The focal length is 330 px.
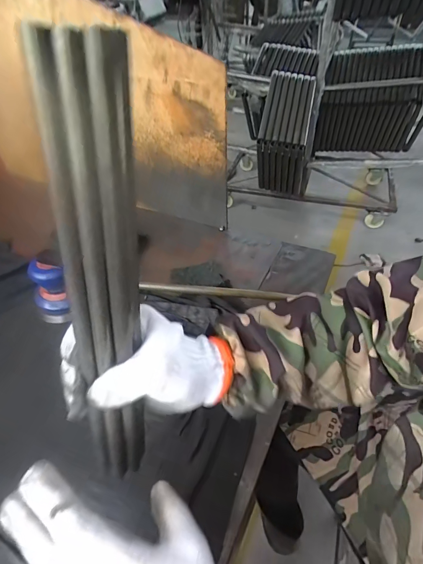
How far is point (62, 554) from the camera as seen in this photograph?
0.22 metres

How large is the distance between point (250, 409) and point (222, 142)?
1.486ft

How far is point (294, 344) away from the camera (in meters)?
0.30

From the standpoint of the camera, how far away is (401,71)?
5.077 ft

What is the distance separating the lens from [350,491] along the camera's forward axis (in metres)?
0.45

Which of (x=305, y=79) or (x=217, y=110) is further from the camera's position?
(x=305, y=79)

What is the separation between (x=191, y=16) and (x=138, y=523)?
206.8 centimetres

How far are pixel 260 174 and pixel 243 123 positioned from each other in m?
0.99

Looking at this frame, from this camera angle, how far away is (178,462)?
38.8cm

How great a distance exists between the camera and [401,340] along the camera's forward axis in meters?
0.30

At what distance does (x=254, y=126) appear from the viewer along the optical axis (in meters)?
1.80

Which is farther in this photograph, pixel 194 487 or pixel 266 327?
pixel 194 487

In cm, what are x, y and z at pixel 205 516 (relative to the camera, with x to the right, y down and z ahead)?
(-0.7, 24.9, 34.9)

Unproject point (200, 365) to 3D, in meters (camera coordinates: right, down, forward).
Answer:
(-0.009, 0.069, 0.273)

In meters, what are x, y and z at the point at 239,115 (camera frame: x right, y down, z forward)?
(0.193, -1.135, 2.240)

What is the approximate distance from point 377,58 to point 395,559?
199.2cm

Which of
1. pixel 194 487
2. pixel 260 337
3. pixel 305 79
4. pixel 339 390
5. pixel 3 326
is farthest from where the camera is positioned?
pixel 305 79

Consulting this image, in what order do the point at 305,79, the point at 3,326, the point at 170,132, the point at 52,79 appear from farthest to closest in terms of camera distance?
the point at 305,79 → the point at 170,132 → the point at 3,326 → the point at 52,79

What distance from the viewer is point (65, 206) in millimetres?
194

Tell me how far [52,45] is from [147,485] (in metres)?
0.41

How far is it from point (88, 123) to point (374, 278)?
30.6 centimetres

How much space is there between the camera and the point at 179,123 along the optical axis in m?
0.60

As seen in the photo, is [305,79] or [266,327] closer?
[266,327]
